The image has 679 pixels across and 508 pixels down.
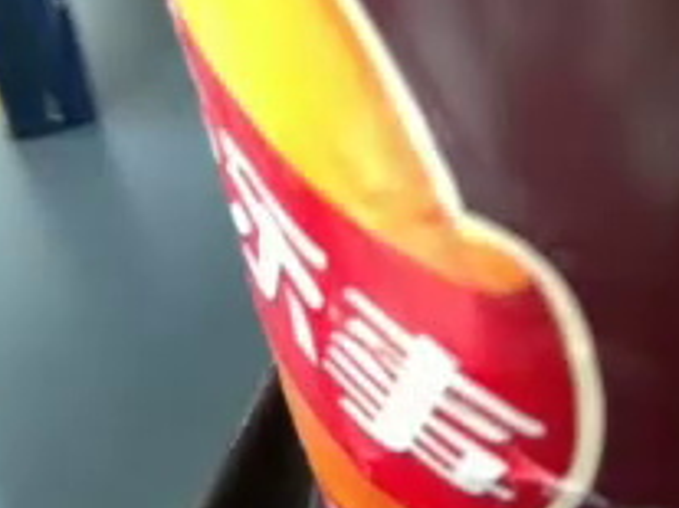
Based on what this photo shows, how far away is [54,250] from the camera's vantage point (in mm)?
410

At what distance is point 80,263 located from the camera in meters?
0.41

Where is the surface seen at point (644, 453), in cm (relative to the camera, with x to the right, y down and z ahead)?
(1.6, 1.1, 5.4)

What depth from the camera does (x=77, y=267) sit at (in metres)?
0.40

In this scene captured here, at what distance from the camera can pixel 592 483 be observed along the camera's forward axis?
0.06 metres

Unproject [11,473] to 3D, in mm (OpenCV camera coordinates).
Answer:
(-97, 67, 339)

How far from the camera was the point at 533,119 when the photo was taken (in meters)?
0.05

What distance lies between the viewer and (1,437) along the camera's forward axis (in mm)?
349

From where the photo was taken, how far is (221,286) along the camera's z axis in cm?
39.3

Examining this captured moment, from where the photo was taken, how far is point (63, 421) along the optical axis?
352 millimetres

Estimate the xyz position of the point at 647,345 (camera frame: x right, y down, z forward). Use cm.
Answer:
(1.5, 0.4, 5.0)

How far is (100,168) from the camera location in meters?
0.45
